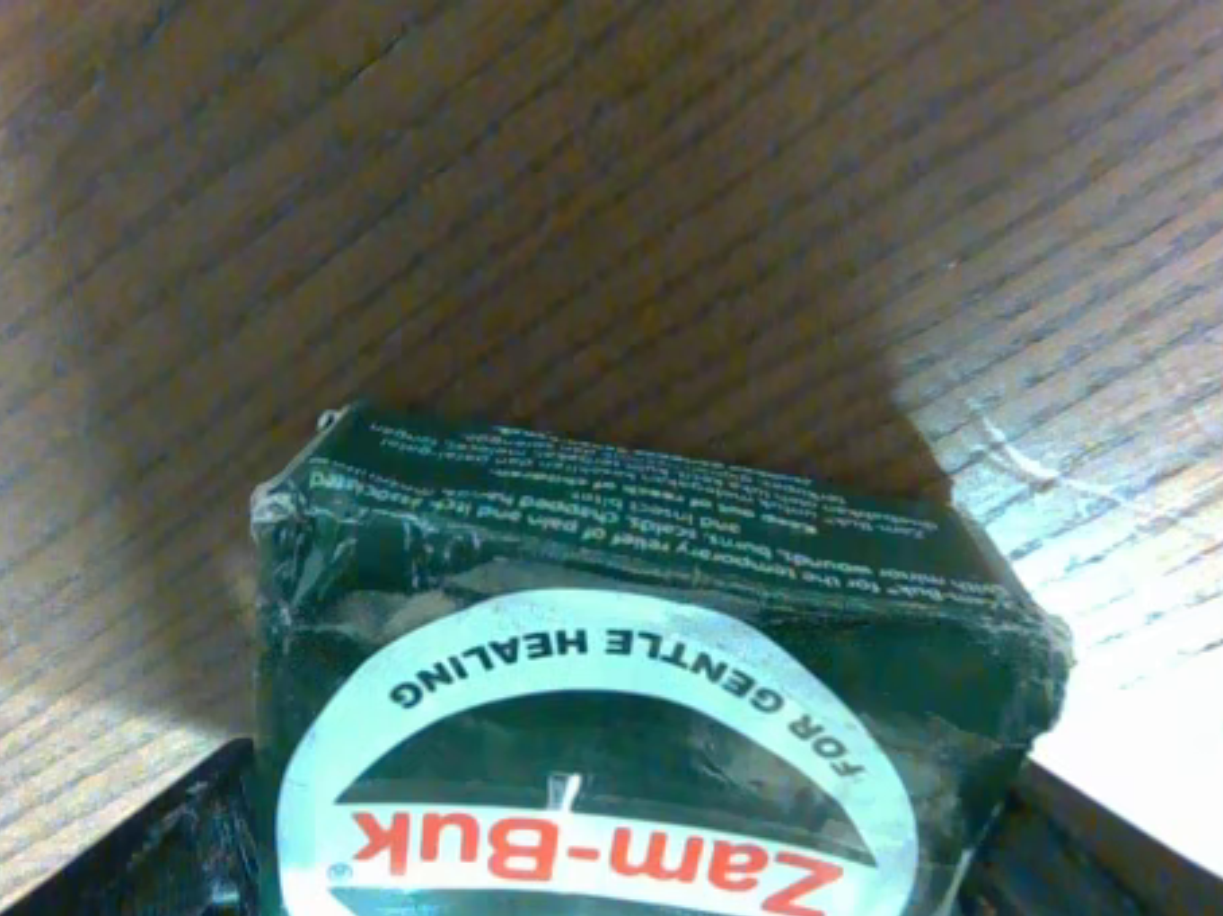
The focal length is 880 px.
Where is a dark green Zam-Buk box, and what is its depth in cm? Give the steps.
Location: (661, 688)
Edges: (259, 686), (1062, 686)
Apparent span = 1062 − 259 = 803 px
Real span ≈ 6.4 cm
Distance from the camera = focal length × real span ÷ apparent span = 880 × 6.4 ÷ 803 = 7.0 cm
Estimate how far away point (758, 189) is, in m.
0.079
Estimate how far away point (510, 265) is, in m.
0.082
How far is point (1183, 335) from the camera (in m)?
0.081
